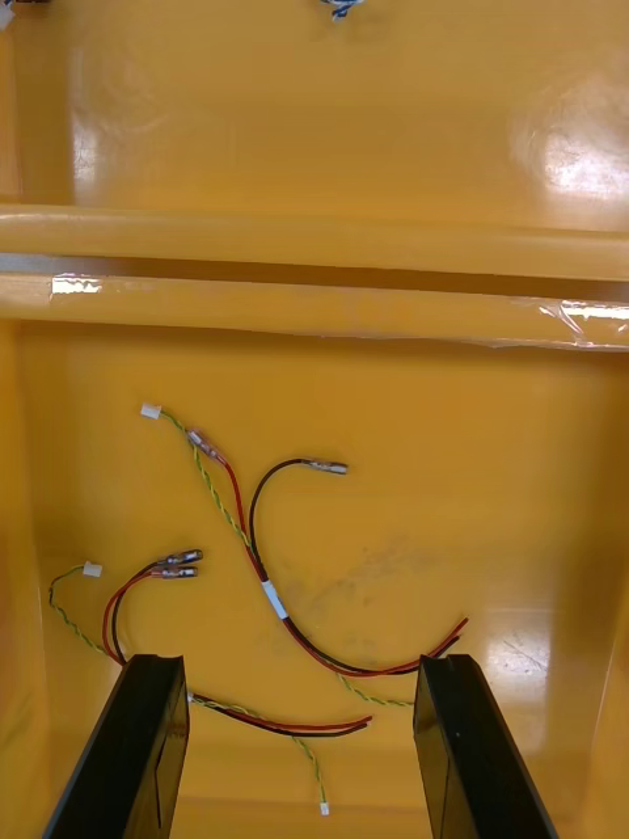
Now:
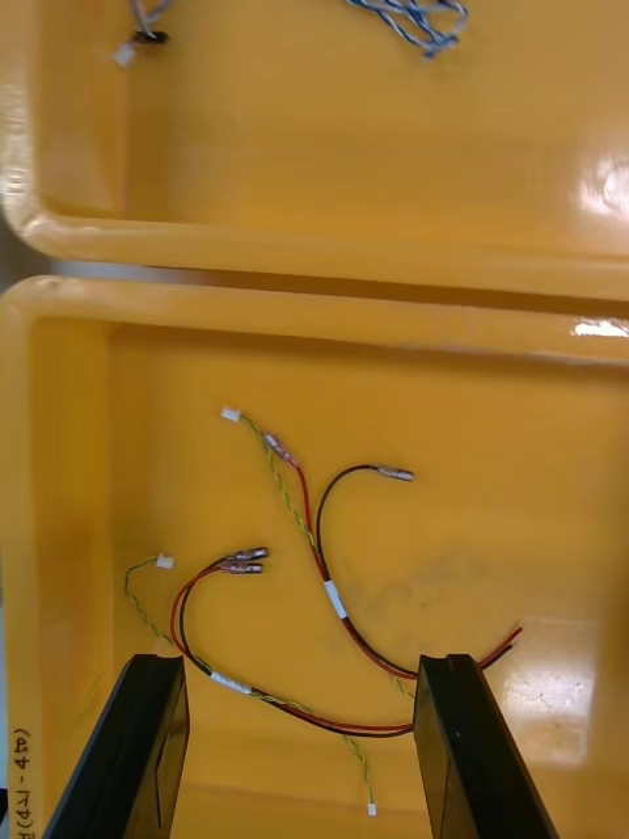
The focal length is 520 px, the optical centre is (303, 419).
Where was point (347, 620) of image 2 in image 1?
[289, 620]
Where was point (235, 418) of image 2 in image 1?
[156, 416]
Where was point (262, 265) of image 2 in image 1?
[154, 249]
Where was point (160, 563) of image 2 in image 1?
[87, 571]
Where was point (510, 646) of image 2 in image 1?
[457, 638]
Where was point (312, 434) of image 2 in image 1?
[239, 429]
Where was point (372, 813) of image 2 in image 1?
[325, 812]
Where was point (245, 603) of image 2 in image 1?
[181, 608]
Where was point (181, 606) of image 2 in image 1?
[113, 615]
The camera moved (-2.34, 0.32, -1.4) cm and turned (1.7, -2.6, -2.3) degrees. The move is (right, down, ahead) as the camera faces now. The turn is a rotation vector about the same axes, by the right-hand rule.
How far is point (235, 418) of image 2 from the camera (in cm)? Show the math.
Match in image 1: (156, 416)
Lens distortion: small
With the camera's turn undone = (156, 416) rotated by (-1.7, 2.6, 2.3) degrees = (181, 426)
Parallax in x = 181 - 235 = -54 px
Pixels from centre = 181 - 303 = -122 px
Depth = (focal length · move right - pixels from centre · move ahead) / parallax = (520 · (-2.34) - (-122) · (-1.4)) / (-54) = (-1216.8 - 170.8) / (-54) = -1387.6 / (-54) = 25.7 cm
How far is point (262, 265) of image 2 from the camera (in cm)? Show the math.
Match in image 1: (154, 249)
Lens distortion: small
With the camera's turn undone = (154, 249) rotated by (-1.7, 2.6, 2.3) degrees = (187, 263)
Parallax in x = 187 - 262 = -75 px
Pixels from centre = 187 - 303 = -116 px
Depth = (focal length · move right - pixels from centre · move ahead) / parallax = (520 · (-2.34) - (-116) · (-1.4)) / (-75) = (-1216.8 - 162.4) / (-75) = -1379.2 / (-75) = 18.4 cm
